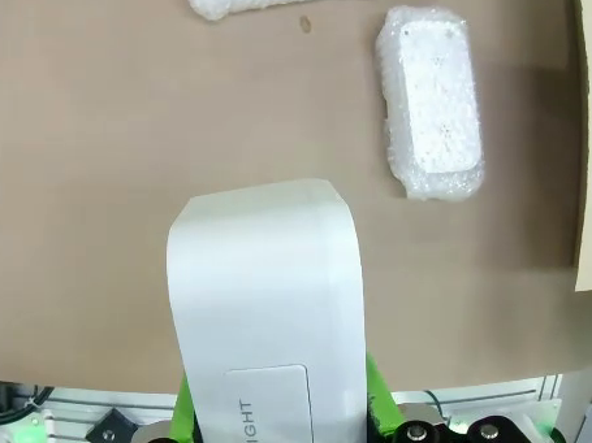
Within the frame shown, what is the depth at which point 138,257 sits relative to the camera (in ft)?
1.326

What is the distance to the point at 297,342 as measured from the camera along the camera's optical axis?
0.109 m

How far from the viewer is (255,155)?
0.416 metres

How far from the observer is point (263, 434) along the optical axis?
4.57 inches

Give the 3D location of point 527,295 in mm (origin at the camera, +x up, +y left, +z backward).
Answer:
(-81, -267, -491)

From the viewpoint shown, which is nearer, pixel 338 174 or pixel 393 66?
pixel 393 66

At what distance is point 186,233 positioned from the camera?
0.361ft

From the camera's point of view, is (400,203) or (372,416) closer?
(372,416)

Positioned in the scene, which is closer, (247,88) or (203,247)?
(203,247)

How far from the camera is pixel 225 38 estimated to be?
39.9 cm

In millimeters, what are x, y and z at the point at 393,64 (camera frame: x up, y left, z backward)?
(138, -87, -394)

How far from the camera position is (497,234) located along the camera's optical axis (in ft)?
1.555

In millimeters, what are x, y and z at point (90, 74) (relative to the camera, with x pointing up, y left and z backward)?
(134, 180, -378)

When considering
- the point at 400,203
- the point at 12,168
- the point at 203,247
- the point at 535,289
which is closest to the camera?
the point at 203,247

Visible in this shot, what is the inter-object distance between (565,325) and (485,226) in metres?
0.185

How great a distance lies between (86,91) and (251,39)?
155 millimetres

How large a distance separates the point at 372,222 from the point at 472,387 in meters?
0.391

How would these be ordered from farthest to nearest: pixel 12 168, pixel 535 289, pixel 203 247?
pixel 535 289 → pixel 12 168 → pixel 203 247

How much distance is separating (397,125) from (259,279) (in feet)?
1.075

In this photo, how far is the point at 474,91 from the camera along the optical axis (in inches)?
15.59

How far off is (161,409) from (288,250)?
552 mm

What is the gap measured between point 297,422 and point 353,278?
0.042 m

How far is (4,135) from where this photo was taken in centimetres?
36.7
